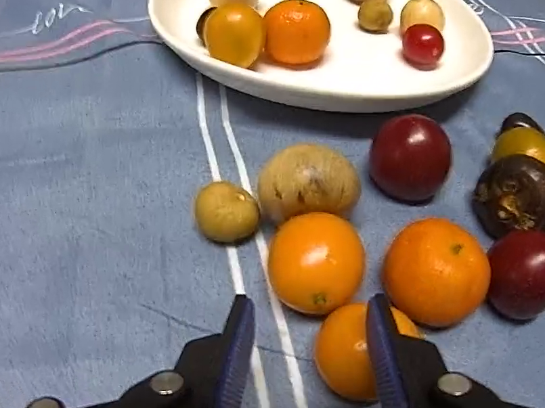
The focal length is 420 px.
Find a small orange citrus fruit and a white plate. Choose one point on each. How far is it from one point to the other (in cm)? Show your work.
Small orange citrus fruit: pixel (317, 254), depth ~ 14.5 cm
White plate: pixel (362, 74), depth ~ 26.8 cm
Difference in the image plane ~ 10.8 cm
Depth difference = 26.8 - 14.5 = 12.3 cm
Total distance = sqrt(difference in the image plane**2 + depth difference**2) = sqrt(10.8**2 + 12.3**2) = 16.4 cm
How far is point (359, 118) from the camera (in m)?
0.243
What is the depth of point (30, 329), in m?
0.138
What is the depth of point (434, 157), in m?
0.188
